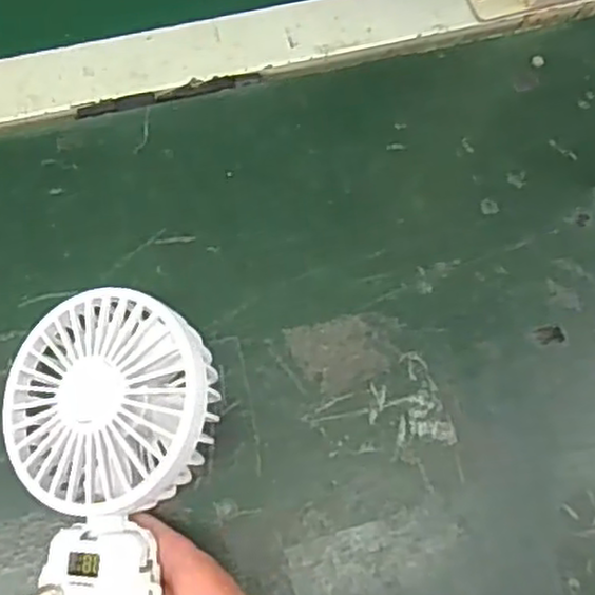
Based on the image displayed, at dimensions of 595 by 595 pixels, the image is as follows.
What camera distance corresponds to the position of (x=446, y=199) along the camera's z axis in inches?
16.12

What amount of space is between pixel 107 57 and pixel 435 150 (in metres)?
0.19

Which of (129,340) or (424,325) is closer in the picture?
(129,340)

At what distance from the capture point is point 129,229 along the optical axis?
379 mm

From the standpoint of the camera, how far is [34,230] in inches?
14.61

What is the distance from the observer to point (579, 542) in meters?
0.37

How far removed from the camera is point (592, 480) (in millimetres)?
376

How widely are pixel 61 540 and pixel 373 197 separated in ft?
0.74

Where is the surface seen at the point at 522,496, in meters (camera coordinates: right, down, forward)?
(0.099, 0.086, 0.369)

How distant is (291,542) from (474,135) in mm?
235

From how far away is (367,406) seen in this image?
0.37 meters

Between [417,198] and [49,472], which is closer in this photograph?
[49,472]

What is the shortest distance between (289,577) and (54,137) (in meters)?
0.24

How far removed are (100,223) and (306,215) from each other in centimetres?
10.8

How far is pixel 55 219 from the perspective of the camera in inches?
14.77

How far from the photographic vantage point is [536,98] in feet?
1.43

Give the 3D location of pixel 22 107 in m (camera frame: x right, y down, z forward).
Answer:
(-0.150, -0.104, 0.383)

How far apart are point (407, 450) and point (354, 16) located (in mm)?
241

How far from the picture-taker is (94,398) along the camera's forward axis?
29.8 cm

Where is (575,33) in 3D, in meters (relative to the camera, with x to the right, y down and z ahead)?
(0.167, -0.162, 0.456)

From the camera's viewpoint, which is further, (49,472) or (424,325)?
(424,325)
